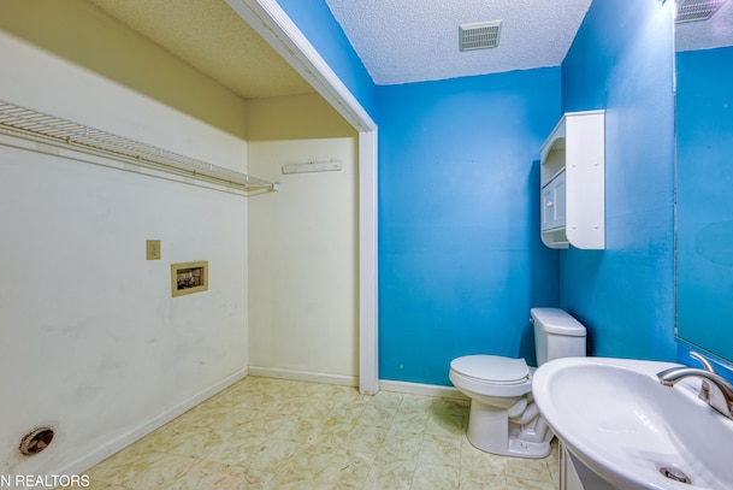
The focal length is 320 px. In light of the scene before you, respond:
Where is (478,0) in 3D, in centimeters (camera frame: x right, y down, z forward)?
(56, -122, 162)

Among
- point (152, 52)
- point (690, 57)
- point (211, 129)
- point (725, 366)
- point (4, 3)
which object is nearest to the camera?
point (725, 366)

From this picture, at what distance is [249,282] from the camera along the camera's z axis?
9.21 ft

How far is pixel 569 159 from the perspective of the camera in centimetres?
152

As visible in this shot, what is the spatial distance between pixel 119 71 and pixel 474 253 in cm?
242

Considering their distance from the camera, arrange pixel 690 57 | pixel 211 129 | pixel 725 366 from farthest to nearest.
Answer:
pixel 211 129 → pixel 690 57 → pixel 725 366

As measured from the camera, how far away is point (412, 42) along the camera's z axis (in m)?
1.97

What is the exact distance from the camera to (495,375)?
176 centimetres

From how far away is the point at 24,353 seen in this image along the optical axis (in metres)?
1.41

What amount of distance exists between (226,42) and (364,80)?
875mm

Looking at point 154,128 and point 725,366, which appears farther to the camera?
point 154,128

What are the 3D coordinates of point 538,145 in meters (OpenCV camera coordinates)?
(1.17, -0.68, 2.21)

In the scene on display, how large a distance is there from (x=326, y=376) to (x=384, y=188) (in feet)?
5.19

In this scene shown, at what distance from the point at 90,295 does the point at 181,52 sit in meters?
1.57

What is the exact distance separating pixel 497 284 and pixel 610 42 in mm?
1451

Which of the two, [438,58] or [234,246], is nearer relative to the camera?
[438,58]

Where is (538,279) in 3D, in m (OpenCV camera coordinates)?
(1.17, 0.24, 2.21)

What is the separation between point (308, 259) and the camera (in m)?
2.68

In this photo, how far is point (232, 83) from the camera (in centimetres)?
251

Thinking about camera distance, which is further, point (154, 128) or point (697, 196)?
point (154, 128)

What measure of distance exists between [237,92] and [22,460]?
256 centimetres

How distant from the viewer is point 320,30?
1.59m

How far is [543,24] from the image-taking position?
5.91ft
